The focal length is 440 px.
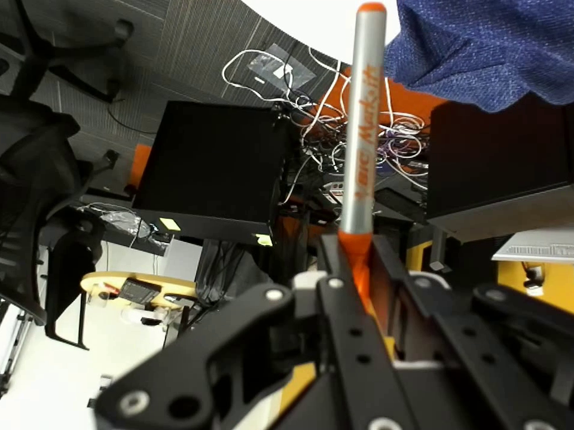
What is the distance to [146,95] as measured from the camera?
1906 millimetres

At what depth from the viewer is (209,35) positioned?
1.501m

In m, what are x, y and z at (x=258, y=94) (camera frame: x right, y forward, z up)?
(-0.118, 1.777, 0.488)

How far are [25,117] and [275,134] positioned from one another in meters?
0.898

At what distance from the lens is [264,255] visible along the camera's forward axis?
1.990m

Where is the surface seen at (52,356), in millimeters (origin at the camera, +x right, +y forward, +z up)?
(-1900, 3507, -1149)

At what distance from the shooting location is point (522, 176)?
1.237 metres

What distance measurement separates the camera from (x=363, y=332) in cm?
9.8

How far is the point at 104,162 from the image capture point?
248.3 cm

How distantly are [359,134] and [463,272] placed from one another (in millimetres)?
1999

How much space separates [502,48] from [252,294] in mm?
369

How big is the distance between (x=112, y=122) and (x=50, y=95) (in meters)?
0.288

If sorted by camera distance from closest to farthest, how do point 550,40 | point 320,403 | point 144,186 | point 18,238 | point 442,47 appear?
point 320,403, point 550,40, point 442,47, point 18,238, point 144,186

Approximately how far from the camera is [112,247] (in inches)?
150.27

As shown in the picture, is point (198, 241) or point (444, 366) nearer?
point (444, 366)

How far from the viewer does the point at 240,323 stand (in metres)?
0.107

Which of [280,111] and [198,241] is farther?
[198,241]

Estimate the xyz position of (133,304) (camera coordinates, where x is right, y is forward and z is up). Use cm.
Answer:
(-77.8, 220.1, -45.3)

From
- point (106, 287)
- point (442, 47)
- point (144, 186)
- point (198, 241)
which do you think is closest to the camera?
point (442, 47)

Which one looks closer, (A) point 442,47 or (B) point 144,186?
(A) point 442,47

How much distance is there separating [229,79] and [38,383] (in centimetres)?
307.8

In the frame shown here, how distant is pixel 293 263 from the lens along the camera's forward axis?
2.373m

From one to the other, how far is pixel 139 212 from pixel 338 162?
0.908 metres
